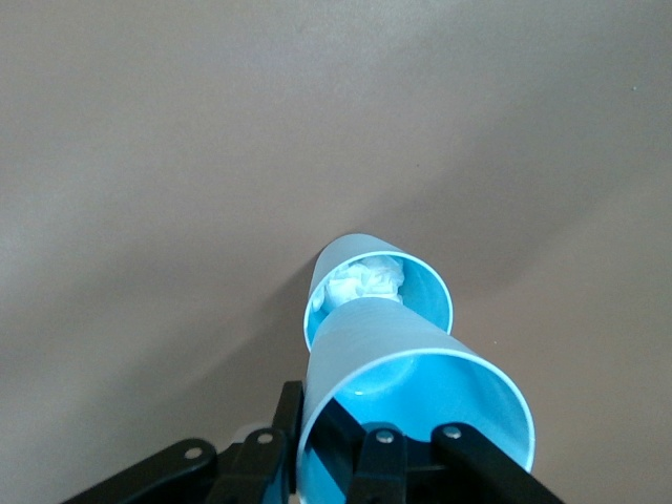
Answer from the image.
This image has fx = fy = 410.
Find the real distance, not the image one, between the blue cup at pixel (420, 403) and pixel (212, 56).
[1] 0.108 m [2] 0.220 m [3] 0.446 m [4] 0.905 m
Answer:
[2] 0.220 m
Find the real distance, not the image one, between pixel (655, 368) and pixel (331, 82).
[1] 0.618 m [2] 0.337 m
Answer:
[2] 0.337 m
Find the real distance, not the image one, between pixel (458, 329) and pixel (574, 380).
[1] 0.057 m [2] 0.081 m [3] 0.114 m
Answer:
[3] 0.114 m
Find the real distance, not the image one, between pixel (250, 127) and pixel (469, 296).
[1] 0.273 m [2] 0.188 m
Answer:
[2] 0.188 m
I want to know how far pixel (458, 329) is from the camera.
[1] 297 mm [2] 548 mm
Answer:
[1] 297 mm
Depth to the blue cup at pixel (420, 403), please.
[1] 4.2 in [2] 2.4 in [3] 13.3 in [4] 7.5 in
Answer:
[4] 7.5 in
